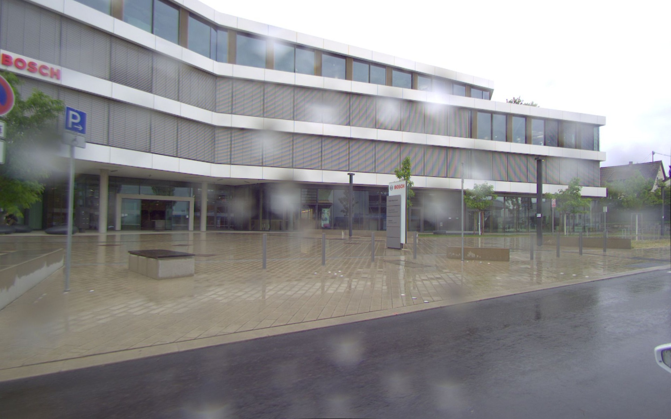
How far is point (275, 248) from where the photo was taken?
32350 millimetres

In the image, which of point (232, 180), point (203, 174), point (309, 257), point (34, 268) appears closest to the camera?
point (34, 268)

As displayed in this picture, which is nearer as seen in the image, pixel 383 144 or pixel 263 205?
pixel 383 144

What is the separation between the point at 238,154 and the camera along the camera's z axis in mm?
30122

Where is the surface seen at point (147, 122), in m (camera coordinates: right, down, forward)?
(-14.00, -6.37, 25.28)

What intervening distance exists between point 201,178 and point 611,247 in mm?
30440

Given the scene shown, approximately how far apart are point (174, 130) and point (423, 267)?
955 inches

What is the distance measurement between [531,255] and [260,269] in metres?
9.85

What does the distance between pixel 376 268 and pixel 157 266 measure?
5.21 meters

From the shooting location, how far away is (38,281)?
7.16 m

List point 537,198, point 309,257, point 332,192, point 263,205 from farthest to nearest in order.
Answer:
1. point 332,192
2. point 263,205
3. point 537,198
4. point 309,257

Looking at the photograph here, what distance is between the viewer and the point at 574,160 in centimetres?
4138

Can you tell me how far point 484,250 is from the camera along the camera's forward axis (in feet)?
39.2

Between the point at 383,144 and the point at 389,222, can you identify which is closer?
the point at 389,222

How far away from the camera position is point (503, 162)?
38.4 m

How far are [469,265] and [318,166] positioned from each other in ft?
77.4

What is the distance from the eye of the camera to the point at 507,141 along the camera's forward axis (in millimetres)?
37985

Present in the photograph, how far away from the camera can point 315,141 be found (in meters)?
32.0

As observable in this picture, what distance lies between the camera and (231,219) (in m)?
35.3

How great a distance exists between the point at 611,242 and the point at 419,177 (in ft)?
62.1

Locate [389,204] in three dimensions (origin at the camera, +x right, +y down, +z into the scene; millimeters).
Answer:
(2355, -343, 15722)

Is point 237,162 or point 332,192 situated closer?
point 237,162

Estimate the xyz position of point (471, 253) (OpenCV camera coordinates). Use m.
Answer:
(4.68, 1.39, 12.04)
